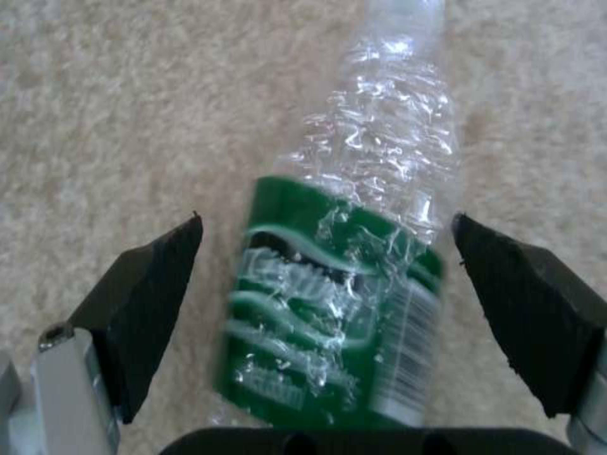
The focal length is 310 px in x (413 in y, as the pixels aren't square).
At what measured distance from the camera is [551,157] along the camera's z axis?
0.15 m

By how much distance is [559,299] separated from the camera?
0.254 ft

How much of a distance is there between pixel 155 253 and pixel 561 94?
199 millimetres

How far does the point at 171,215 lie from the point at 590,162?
20.7 centimetres

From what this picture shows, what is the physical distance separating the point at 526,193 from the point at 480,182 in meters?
0.02

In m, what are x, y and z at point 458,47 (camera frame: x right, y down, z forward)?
(0.083, -0.072, 0.163)

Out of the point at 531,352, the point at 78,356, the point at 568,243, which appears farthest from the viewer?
the point at 568,243

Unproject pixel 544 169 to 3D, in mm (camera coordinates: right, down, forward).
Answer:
(119, -21, 150)

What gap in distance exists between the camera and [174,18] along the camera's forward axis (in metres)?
0.17

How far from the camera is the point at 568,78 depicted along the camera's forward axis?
6.34 inches

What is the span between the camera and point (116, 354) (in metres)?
0.07

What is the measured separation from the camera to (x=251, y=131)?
0.515ft

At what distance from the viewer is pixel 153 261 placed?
3.47 inches

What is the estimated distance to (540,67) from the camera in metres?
0.16

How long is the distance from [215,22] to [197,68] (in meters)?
0.02

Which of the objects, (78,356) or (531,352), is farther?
(531,352)

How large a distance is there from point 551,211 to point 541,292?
8.6 centimetres

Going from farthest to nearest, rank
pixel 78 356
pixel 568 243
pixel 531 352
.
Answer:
pixel 568 243 > pixel 531 352 > pixel 78 356

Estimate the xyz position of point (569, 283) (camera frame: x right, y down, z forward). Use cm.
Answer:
(7.1, 1.2, 8.1)

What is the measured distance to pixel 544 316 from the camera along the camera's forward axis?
8.1 cm

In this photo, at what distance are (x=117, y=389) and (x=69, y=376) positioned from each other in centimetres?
1.2

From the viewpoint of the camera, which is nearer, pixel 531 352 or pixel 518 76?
pixel 531 352
